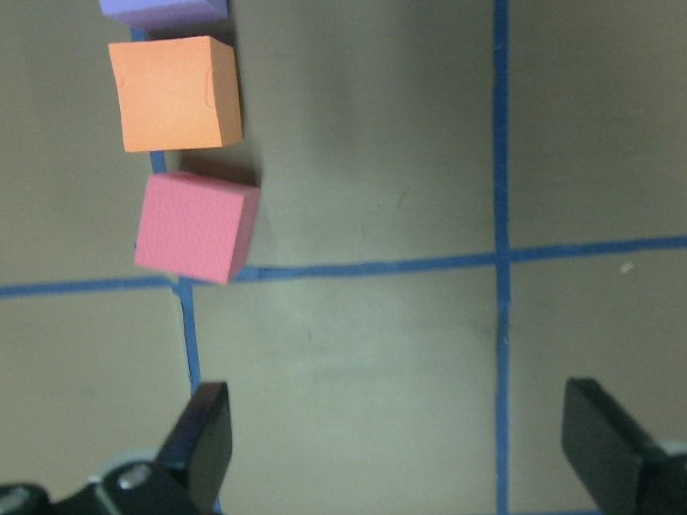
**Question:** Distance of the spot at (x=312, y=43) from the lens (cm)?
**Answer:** 36 cm

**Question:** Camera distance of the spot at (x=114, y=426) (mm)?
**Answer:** 453 mm

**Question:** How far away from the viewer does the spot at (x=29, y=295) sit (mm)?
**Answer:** 423 mm

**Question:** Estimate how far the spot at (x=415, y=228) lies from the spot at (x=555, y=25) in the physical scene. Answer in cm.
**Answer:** 16 cm

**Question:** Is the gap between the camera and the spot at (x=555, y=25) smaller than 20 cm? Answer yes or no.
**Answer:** no

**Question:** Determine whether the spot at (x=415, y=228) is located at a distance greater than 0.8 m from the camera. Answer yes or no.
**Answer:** no

